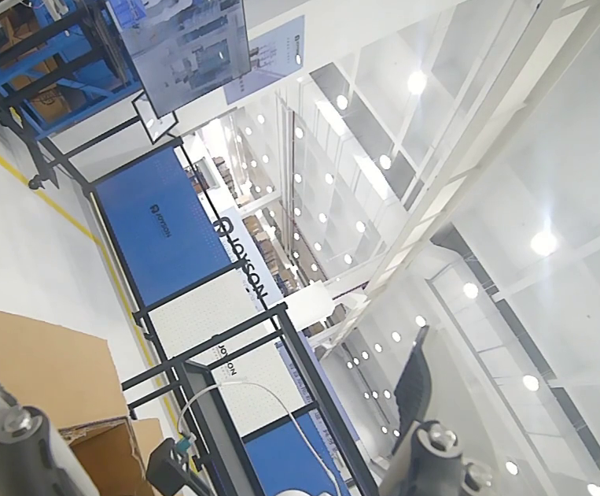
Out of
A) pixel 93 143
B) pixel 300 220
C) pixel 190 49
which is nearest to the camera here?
pixel 190 49

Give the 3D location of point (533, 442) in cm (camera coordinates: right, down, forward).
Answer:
(332.0, 272.0, 534.6)

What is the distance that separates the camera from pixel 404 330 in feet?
20.679

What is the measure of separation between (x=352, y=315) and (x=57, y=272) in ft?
14.933

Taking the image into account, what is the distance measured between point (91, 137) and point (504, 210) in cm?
505.5

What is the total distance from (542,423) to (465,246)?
2.689 metres

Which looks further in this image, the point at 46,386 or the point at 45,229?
the point at 45,229

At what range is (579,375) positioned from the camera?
5.094 metres

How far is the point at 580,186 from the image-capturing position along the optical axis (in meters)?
4.867

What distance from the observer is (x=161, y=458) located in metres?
0.323

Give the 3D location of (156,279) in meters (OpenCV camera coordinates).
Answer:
(-1.325, 0.270, 3.356)

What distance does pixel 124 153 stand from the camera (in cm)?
368.7

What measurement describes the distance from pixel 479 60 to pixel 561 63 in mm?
965

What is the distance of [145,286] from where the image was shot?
3328mm

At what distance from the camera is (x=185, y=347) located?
314.1 cm

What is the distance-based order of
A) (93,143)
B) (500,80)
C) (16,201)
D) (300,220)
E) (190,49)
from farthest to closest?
(300,220)
(500,80)
(93,143)
(190,49)
(16,201)

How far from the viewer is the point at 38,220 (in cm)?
228.8

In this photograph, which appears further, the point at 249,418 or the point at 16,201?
the point at 249,418

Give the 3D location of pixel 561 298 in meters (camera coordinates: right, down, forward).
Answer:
(3.252, 0.642, 5.095)

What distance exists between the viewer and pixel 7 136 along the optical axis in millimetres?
2463

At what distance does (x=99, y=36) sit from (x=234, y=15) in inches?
33.99

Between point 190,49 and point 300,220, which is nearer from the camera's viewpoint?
point 190,49

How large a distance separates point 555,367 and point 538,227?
74.81 inches
